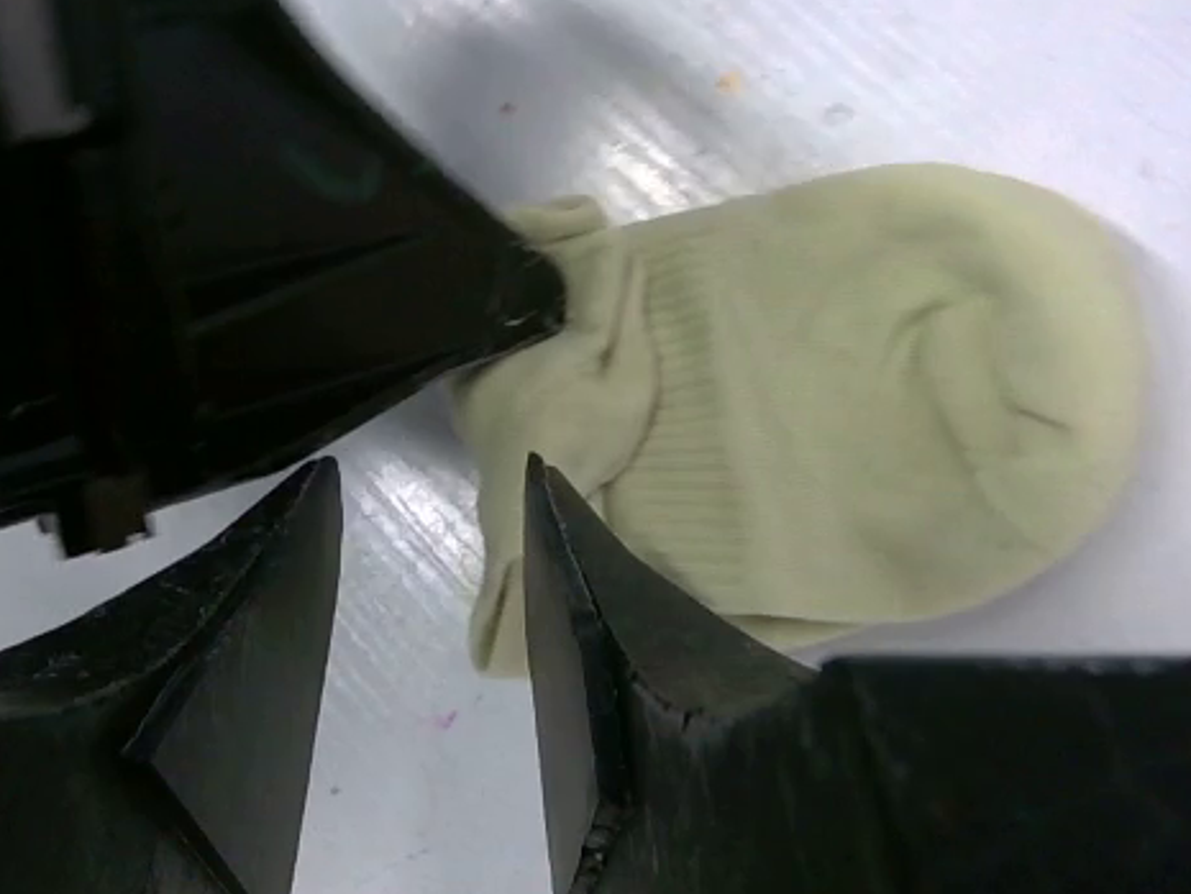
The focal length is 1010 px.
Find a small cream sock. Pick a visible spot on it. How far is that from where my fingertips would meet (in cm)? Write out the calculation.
Where the fingertips would meet: pixel (428, 489), depth ≈ 14.9 cm
Small cream sock: pixel (843, 400), depth ≈ 17.1 cm
Forward = object depth − fingertip depth = 17.1 − 14.9 = 2.2 cm
Right of the fingertips ≈ 7.0 cm
Down from the fingertips ≈ -1.2 cm
Total distance = √(forward² + right² + down²) = √(2.2² + 7.0² + (-1.2)²) = 7.4 cm
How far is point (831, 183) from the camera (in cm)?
17.2
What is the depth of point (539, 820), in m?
0.19
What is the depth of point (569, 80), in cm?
20.1
